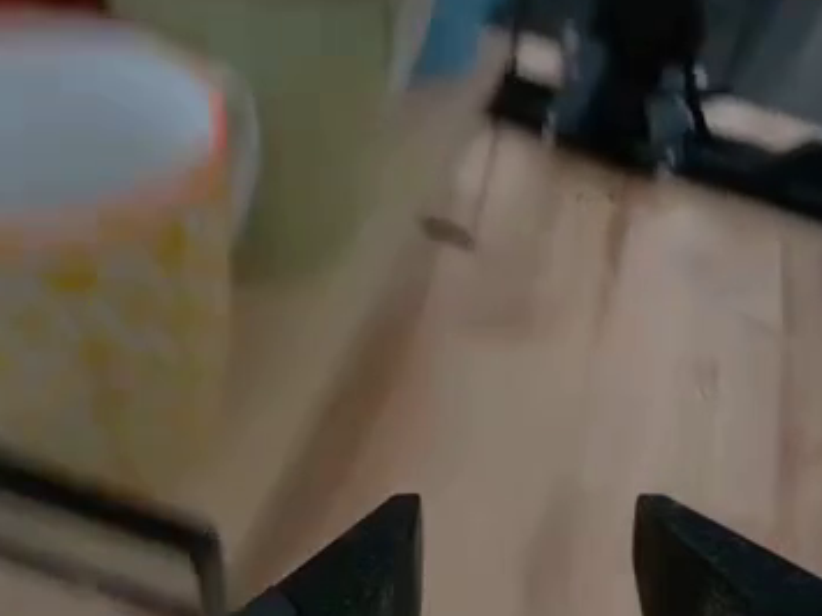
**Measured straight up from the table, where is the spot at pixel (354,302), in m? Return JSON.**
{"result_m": 0.148}

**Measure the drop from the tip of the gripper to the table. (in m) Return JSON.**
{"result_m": 0.258}

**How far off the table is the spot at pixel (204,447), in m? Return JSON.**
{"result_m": 0.150}

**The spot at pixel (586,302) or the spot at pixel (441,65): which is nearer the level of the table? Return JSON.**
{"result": "spot at pixel (586,302)"}

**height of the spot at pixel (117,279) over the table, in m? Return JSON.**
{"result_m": 0.233}

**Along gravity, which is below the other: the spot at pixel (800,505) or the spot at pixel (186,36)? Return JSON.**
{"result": "spot at pixel (800,505)"}

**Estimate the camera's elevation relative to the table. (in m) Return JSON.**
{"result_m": 0.351}

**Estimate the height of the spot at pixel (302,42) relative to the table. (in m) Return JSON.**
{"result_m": 0.248}

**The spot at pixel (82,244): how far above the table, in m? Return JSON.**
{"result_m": 0.245}

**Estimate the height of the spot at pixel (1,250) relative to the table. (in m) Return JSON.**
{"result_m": 0.248}

